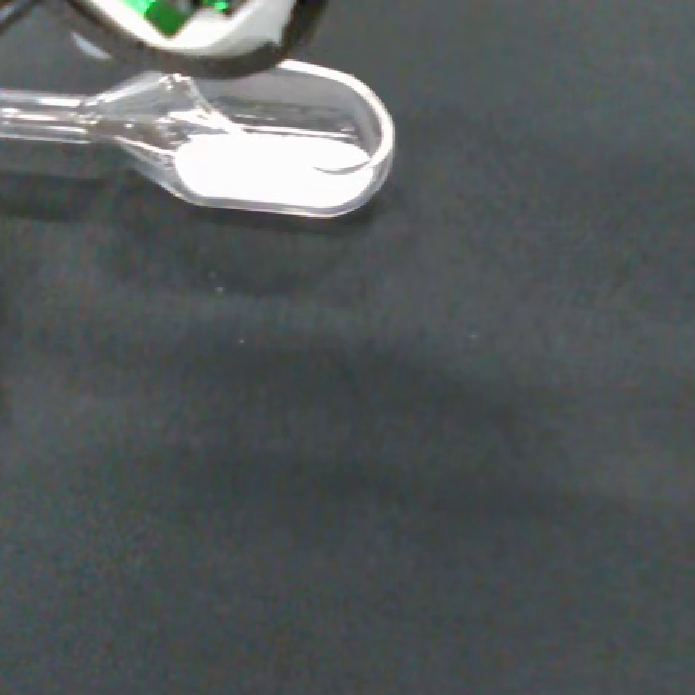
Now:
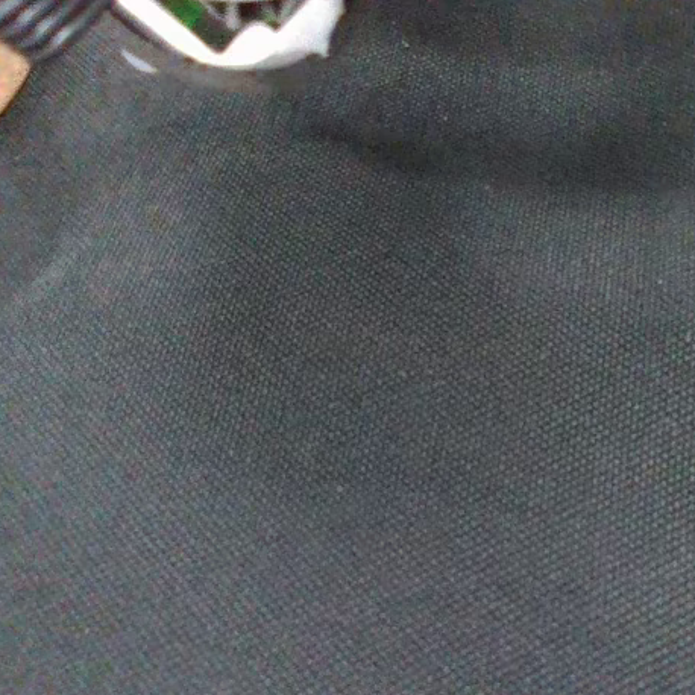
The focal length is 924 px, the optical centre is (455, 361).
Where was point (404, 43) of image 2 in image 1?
[220, 287]
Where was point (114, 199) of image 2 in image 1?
[23, 403]
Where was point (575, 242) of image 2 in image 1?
[316, 424]
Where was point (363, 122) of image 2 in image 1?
[189, 344]
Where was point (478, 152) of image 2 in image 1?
[261, 364]
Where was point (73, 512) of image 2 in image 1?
out of view
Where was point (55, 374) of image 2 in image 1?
out of view
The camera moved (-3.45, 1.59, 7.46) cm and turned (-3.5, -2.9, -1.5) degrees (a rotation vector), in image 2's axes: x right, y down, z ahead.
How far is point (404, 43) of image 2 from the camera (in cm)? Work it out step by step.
Match in image 1: (220, 287)
Lens distortion: small
Corrected for the turn = (220, 287) rotated by (3.5, 2.9, 1.5) degrees = (270, 226)
Shift in y = 226 − 43 = 183 px
Pixels from centre = 226 − 361 = -135 px
Depth = (focal length × move down − pixels from centre × move ahead) ÷ shift = (924 × 1.59 − (-135) × 7.46) ÷ 183 = (1469.16 − (-1007.1)) ÷ 183 = 2476.26 ÷ 183 = 13.5 cm
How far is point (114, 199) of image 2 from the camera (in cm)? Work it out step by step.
Match in image 1: (23, 403)
Lens distortion: small
Corrected for the turn = (23, 403) rotated by (3.5, 2.9, 1.5) degrees = (79, 336)
Shift in y = 336 − 199 = 137 px
Pixels from centre = 336 − 361 = -25 px
Depth = (focal length × move down − pixels from centre × move ahead) ÷ shift = (924 × 1.59 − (-25) × 7.46) ÷ 137 = (1469.16 − (-186.5)) ÷ 137 = 1655.66 ÷ 137 = 12.1 cm
